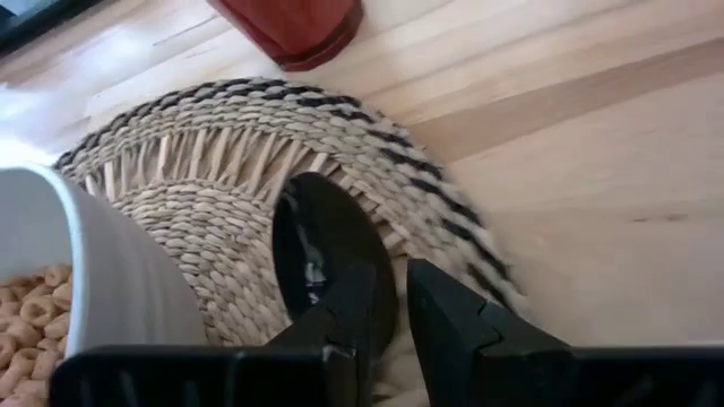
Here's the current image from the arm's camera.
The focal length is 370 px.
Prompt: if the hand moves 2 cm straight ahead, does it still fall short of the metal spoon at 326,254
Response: no

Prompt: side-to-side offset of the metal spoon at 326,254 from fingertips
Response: Roughly 21 mm left.

